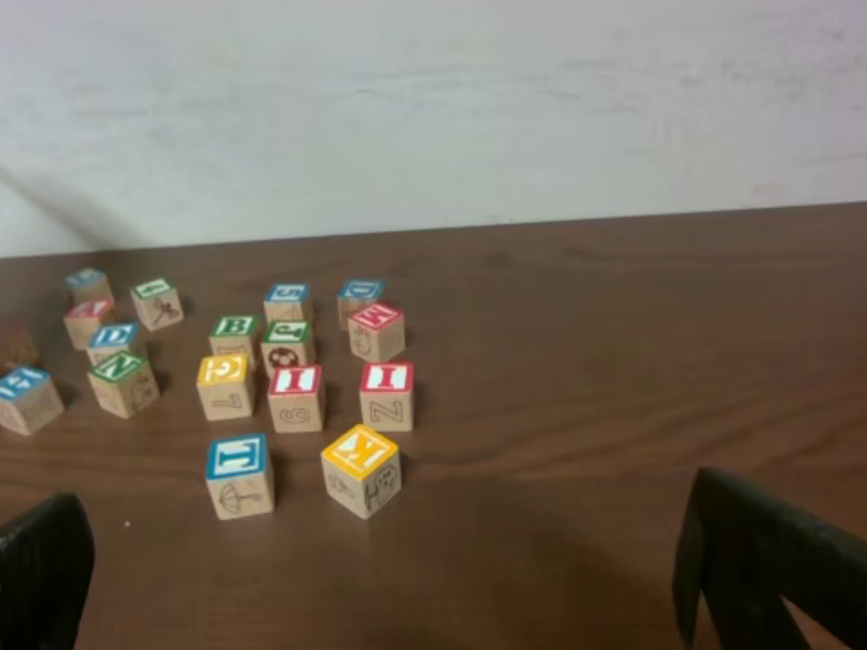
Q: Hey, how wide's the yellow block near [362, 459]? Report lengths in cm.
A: 5 centimetres.
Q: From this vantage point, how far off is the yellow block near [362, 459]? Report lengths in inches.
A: 12 inches.
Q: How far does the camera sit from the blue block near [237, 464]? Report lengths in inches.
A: 12 inches.
